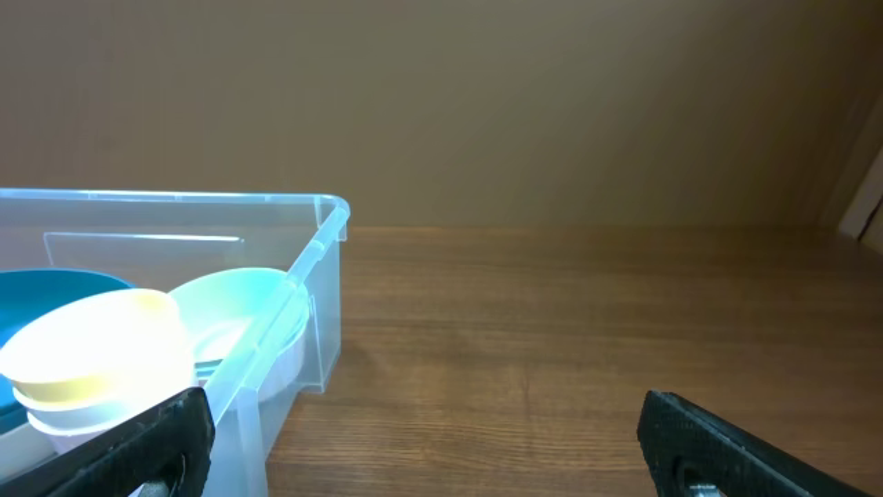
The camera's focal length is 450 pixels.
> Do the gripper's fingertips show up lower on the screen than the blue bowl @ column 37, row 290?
yes
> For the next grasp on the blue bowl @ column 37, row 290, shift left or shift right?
left
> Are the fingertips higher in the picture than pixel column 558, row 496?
yes
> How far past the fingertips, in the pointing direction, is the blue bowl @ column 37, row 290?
roughly 25.7 centimeters
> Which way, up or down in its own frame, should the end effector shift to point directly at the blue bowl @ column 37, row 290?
down
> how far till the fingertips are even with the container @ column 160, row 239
roughly 28.4 centimeters
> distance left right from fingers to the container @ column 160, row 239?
24.5 centimeters left
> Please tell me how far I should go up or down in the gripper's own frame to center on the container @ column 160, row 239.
8.5 centimeters down
